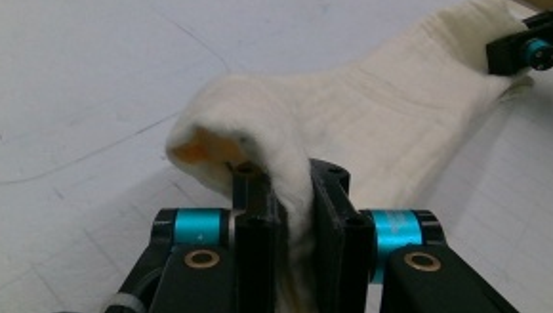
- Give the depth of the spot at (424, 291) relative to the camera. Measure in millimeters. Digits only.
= 64
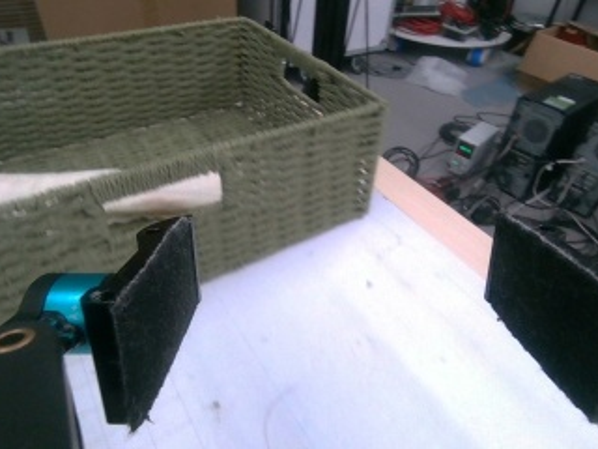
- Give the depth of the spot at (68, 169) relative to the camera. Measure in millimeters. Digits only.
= 435
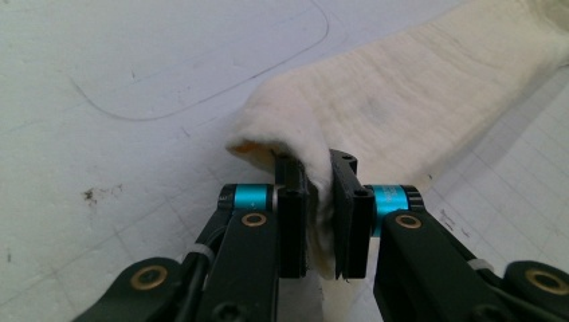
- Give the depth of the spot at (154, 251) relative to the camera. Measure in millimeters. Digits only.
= 102
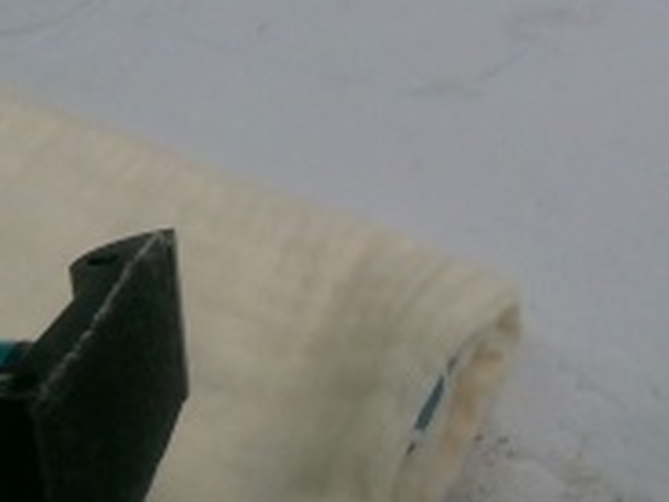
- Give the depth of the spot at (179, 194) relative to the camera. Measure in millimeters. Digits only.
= 168
